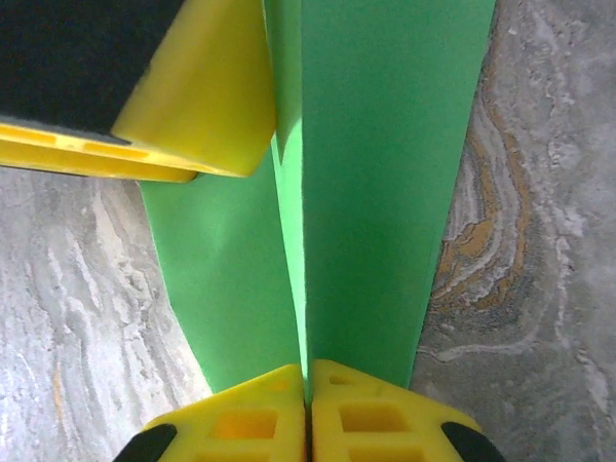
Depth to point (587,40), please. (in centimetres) 9.2 centimetres
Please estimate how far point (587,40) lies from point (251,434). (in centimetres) 11.2 centimetres
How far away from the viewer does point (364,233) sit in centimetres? 8.8 centimetres
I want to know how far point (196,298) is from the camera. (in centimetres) 11.1 centimetres
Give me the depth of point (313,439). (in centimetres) 6.0 centimetres
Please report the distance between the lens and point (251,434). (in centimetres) 7.1 centimetres
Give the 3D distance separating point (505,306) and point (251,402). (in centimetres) 5.7 centimetres
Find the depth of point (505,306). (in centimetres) 8.7 centimetres
